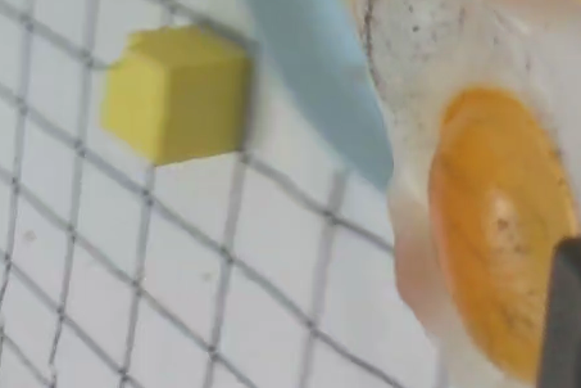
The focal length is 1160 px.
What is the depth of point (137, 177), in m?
0.451
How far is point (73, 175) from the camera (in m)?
0.487
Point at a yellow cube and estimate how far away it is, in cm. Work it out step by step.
Location: (180, 76)
Edges: (107, 88), (246, 104)
Size in pixels = sqrt((246 - 107)**2 + (104 - 88)**2) = 140 px
Actual size ~ 4.8 cm
Distance = focal length * actual size / size in pixels = 1160 * 4.8 / 140 = 39.8 cm
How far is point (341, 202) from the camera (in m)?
0.363
